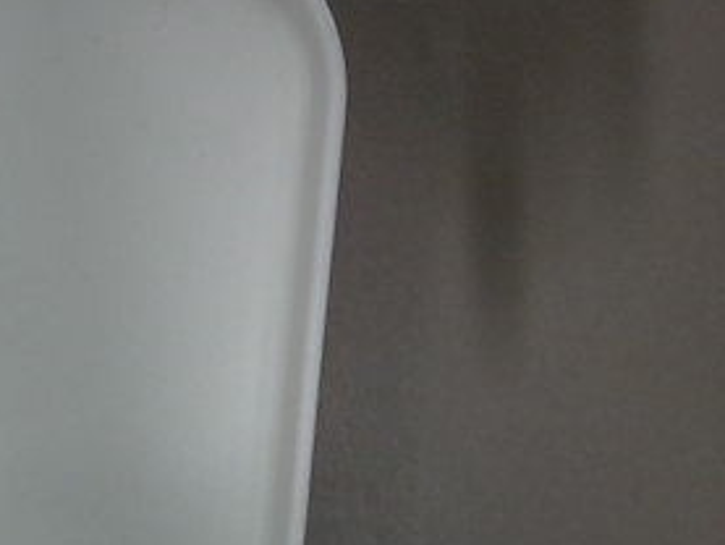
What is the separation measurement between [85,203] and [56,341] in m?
0.027

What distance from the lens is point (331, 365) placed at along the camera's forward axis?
23.3 centimetres

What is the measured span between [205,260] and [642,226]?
8.3 cm

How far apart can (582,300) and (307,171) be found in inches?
2.29

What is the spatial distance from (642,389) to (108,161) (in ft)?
0.365

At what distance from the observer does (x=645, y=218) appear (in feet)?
0.763

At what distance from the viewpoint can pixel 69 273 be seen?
0.736ft

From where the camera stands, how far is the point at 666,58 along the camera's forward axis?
22.6 centimetres

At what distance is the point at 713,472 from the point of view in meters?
0.245

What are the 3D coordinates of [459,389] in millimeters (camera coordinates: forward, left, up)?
(237, -19, -22)

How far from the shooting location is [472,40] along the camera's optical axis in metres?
0.222

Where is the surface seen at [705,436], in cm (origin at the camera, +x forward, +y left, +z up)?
(24.3, -6.6, -3.2)

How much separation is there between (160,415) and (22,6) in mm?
81

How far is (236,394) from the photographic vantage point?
0.763 ft

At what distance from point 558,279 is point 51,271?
9.6 centimetres

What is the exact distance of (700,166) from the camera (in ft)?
0.759

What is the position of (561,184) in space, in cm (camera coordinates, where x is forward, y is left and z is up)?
(23.0, -3.7, 1.7)

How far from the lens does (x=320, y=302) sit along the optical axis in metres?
0.228
